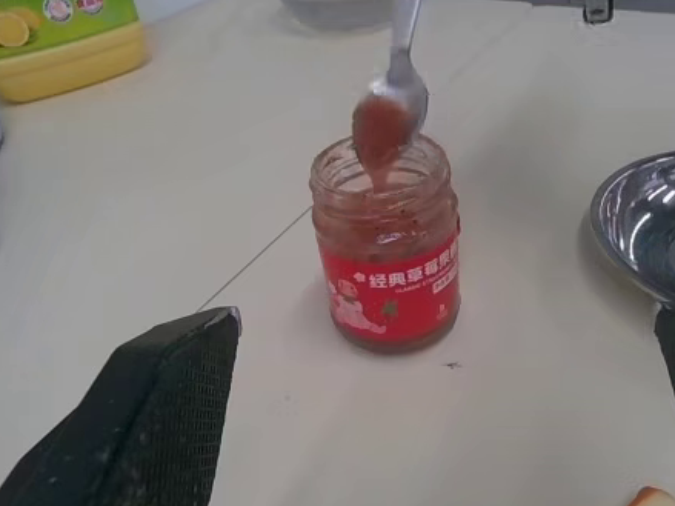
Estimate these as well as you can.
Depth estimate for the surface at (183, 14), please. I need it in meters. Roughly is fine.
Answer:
0.74
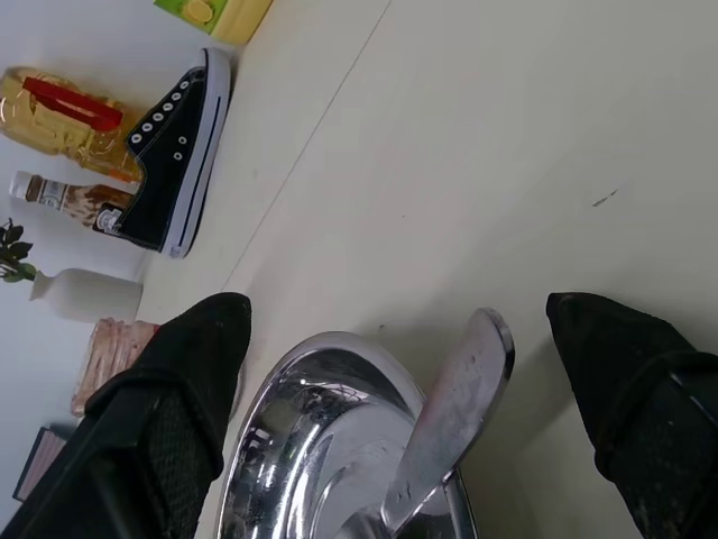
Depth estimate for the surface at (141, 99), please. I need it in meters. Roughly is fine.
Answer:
0.62
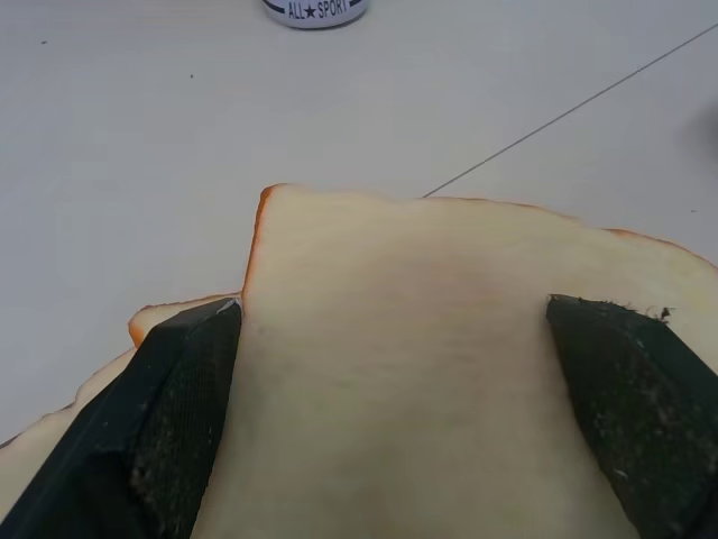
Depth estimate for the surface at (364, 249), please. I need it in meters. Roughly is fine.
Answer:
0.11
